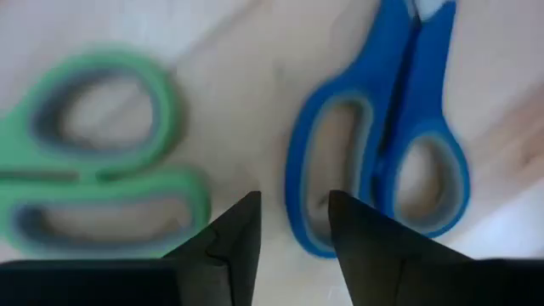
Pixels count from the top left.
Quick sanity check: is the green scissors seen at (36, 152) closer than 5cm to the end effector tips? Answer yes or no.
No
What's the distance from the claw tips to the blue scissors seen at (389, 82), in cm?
Roughly 5.7cm
